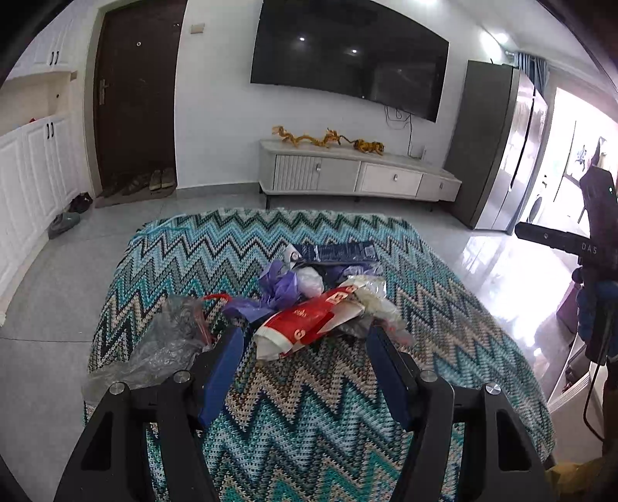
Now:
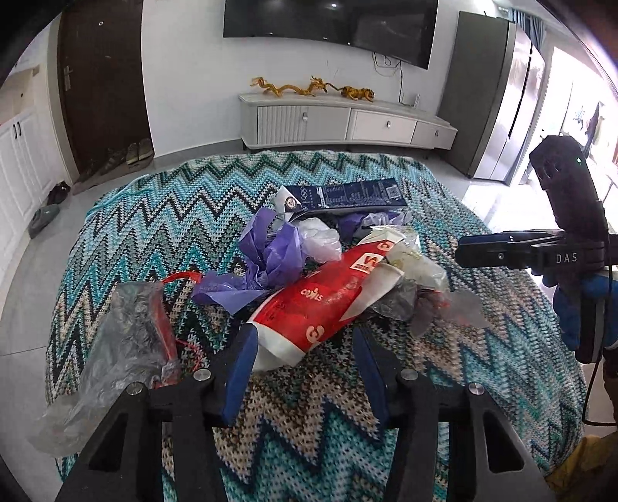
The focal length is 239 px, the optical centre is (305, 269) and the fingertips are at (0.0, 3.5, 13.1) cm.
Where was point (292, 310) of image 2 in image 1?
[288, 320]
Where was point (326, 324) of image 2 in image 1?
[307, 330]
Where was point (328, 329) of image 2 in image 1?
[308, 335]
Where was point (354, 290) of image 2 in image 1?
[325, 313]
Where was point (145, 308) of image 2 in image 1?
[188, 313]
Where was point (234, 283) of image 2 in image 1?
[253, 304]
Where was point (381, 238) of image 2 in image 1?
[350, 283]
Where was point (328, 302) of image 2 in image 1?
[309, 318]
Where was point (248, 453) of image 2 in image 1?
[248, 411]
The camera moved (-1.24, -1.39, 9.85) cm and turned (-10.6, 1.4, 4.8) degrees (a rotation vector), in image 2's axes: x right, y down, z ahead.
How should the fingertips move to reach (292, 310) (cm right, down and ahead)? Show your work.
Match in image 1: (288, 320)
Lens distortion: small
With the camera's turn undone = (288, 320) rotated by (10.6, -1.4, -4.8) degrees = (285, 277)
Shift in y = 277 − 310 = -33 px
Pixels from centre = 277 − 269 = 8 px
Depth = (focal length × move down − pixels from centre × move ahead) ÷ shift = (239 × (-1.39) − 8 × 9.85) ÷ (-33) = (-332.21 − 78.8) ÷ (-33) = -411.01 ÷ (-33) = 12.5 cm
Right of the camera = (x − centre x) × depth ÷ focal length = (292 − 305) × 12.5 ÷ 239 = -0.7 cm
Down from the camera = (y − centre y) × depth ÷ focal length = (310 − 269) × 12.5 ÷ 239 = 2.1 cm
Offset = (right, down, depth) − fingertips = (-0.7, 2.1, 12.5) − (0.0, 3.5, 13.1) = (-0.7, -1.4, -0.6) cm
Is that point where the fingertips would close? maybe
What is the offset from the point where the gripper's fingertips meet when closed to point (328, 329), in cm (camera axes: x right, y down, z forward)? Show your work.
Match in image 1: (308, 335)
Lens distortion: small
With the camera's turn undone = (308, 335) rotated by (10.6, -1.4, -4.8) degrees = (306, 289)
Shift in y = 289 − 329 = -40 px
Pixels from centre = 289 − 269 = 20 px
Depth = (focal length × move down − pixels from centre × move ahead) ÷ shift = (239 × (-1.39) − 20 × 9.85) ÷ (-40) = (-332.21 − 197) ÷ (-40) = -529.21 ÷ (-40) = 13.2 cm
Right of the camera = (x − centre x) × depth ÷ focal length = (328 − 305) × 13.2 ÷ 239 = 1.3 cm
Down from the camera = (y − centre y) × depth ÷ focal length = (329 − 269) × 13.2 ÷ 239 = 3.3 cm
Offset = (right, down, depth) − fingertips = (1.3, 3.3, 13.2) − (0.0, 3.5, 13.1) = (1.3, -0.2, 0.1) cm
Is that point where the fingertips would close? yes
